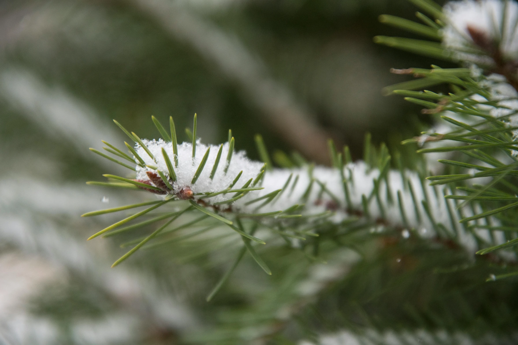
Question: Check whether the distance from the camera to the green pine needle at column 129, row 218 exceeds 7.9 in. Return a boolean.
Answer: false

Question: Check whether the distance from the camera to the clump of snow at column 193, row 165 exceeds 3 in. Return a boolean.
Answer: true

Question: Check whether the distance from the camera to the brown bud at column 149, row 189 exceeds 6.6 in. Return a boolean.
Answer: false

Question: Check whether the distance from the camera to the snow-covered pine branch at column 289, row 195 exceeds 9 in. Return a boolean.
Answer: false

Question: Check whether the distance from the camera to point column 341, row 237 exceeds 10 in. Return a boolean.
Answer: false

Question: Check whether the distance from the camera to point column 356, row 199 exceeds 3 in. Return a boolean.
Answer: true

